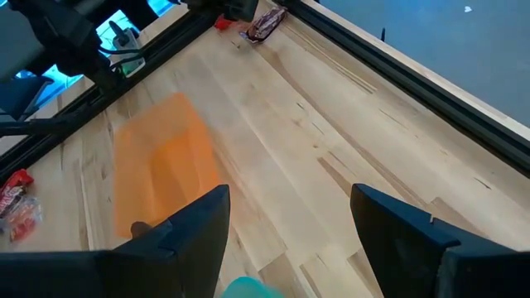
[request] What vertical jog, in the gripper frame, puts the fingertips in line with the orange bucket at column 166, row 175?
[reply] 5.0 inches down
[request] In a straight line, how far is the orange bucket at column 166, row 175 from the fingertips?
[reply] 14.0 inches
